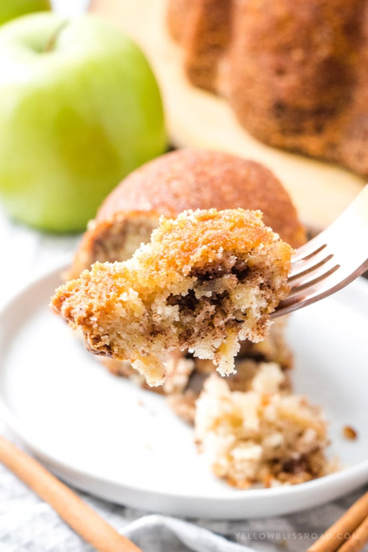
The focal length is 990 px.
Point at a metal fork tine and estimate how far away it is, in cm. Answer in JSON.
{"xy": [313, 278], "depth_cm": 28.7}
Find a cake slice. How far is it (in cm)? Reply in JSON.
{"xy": [182, 291], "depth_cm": 26.7}
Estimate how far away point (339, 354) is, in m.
0.39
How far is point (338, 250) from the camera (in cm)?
29.0
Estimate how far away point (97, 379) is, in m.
0.38
